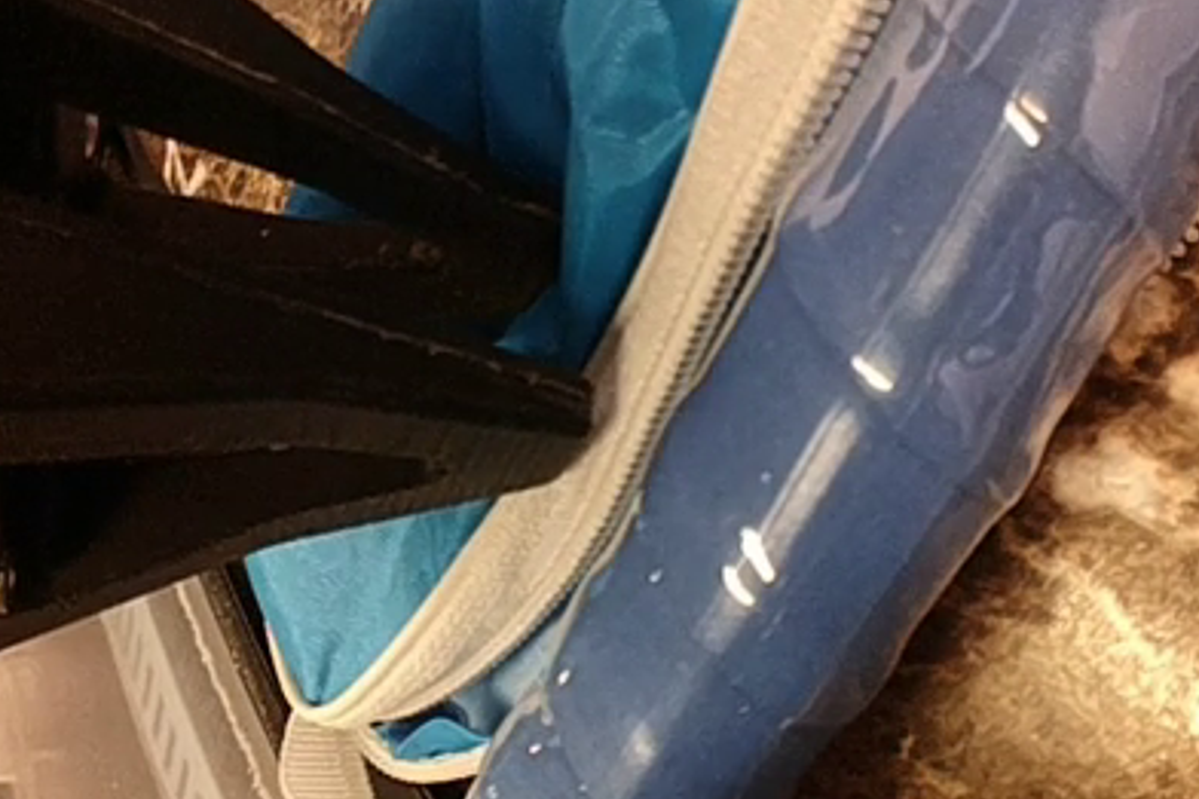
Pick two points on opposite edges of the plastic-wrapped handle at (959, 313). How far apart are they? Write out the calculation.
True span: about 2.4 cm
Edge pixels: (784, 218), (1080, 379)
Span in the image = sqrt((1080 - 784)^2 + (379 - 218)^2) = 337 px
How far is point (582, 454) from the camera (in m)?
0.11
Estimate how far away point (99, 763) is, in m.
0.30
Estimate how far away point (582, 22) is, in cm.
10.1
